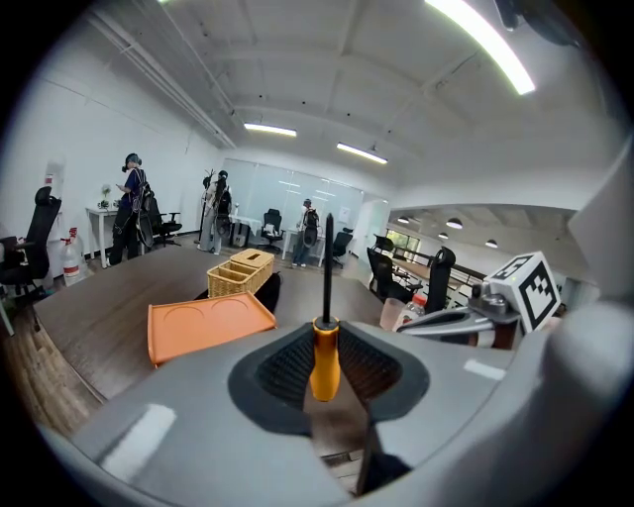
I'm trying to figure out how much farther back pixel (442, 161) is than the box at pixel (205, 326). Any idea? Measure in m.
2.15
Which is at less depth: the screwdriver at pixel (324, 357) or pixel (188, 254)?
screwdriver at pixel (324, 357)
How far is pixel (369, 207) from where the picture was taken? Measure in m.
4.32
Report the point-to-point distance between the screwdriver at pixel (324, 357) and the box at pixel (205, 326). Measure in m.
0.26
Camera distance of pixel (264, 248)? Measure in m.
3.70
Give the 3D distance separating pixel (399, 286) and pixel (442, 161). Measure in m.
2.93
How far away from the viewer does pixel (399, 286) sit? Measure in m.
1.78
